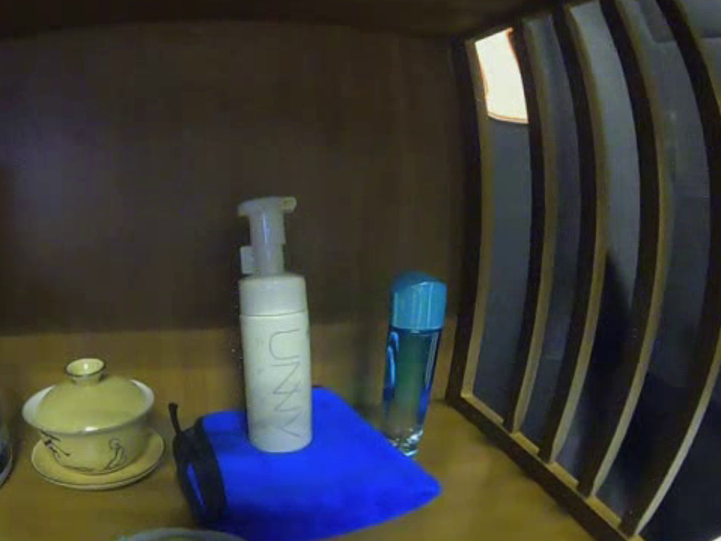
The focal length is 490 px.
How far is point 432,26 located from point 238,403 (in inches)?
15.33

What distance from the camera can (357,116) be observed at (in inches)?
14.61

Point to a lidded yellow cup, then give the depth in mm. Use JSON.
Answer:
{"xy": [91, 421], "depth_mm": 221}

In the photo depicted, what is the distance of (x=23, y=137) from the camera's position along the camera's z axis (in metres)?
0.285

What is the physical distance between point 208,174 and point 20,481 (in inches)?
10.89

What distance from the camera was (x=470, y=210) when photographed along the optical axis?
1.340 feet

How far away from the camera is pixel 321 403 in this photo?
1.166ft

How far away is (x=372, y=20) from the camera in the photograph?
13.91 inches

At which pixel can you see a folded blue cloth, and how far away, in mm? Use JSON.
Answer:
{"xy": [316, 481], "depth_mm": 255}

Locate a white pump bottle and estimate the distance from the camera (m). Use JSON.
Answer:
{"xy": [274, 342], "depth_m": 0.285}

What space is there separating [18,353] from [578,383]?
40.2cm

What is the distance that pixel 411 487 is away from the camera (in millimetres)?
257

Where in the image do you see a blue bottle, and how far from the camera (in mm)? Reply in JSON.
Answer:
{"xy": [411, 360], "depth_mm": 309}

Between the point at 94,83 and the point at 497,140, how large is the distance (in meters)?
0.304

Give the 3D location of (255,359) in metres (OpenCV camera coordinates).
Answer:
(-0.063, 0.061, 0.287)

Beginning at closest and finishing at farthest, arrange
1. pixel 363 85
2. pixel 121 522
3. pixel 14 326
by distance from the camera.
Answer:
pixel 121 522
pixel 14 326
pixel 363 85

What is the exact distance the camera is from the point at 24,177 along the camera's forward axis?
29.0 cm

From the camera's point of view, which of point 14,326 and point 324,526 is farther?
point 14,326

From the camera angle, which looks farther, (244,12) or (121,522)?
(244,12)

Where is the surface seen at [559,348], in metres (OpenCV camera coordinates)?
(0.139, 0.051, 0.312)

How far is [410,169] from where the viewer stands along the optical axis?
39.2 cm
